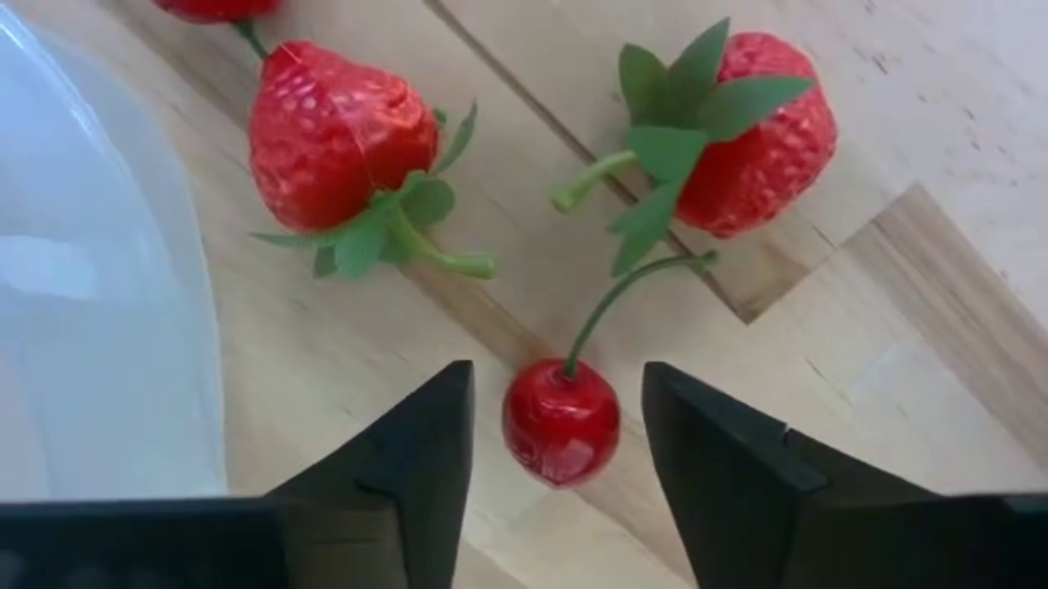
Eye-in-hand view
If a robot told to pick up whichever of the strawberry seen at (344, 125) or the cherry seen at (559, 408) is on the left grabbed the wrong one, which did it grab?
the cherry
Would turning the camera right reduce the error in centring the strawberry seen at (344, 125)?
no
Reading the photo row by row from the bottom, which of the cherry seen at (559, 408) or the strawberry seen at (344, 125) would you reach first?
the cherry
